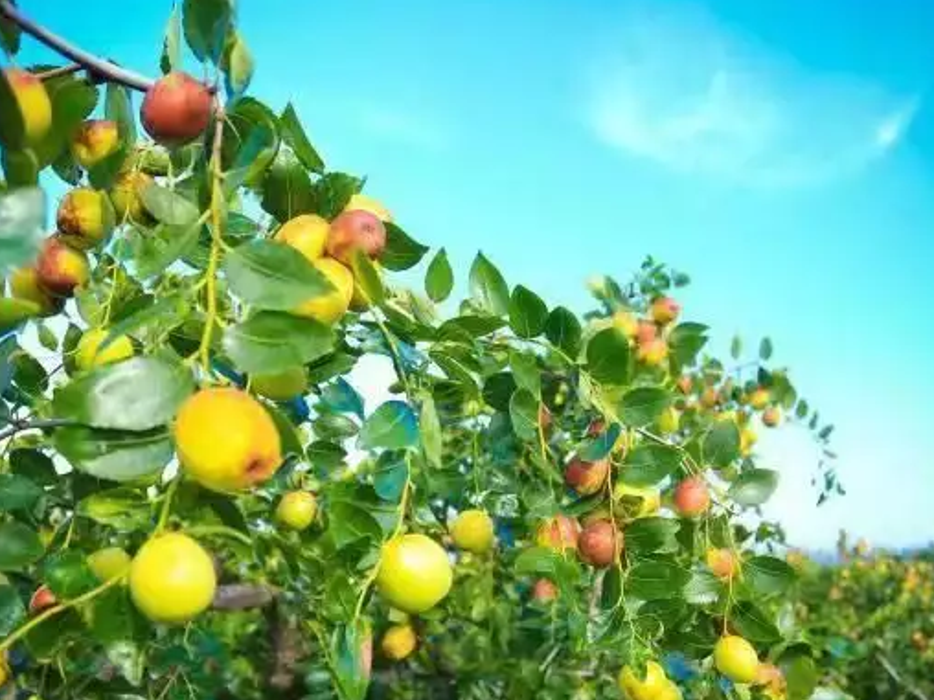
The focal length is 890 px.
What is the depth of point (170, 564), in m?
0.238
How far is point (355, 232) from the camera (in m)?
0.295
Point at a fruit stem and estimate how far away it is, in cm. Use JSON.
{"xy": [56, 610], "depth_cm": 26.4}
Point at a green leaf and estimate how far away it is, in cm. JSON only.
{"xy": [125, 394], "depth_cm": 22.1}
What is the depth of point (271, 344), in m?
0.237
